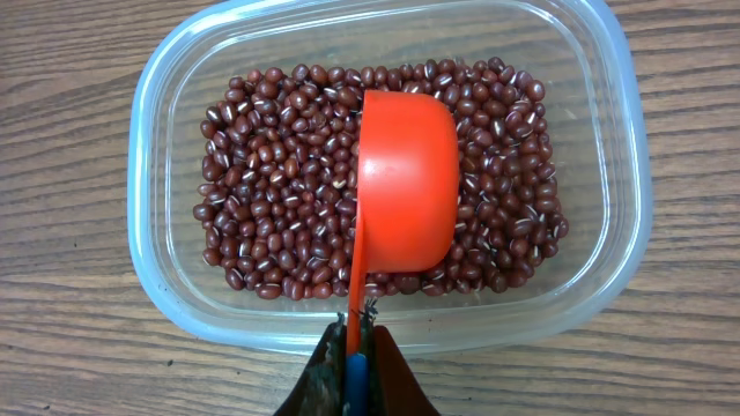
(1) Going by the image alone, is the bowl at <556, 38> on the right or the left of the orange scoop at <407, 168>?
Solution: right
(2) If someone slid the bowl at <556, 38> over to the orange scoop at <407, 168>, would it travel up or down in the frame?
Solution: down
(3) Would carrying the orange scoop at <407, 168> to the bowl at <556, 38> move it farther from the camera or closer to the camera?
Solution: farther
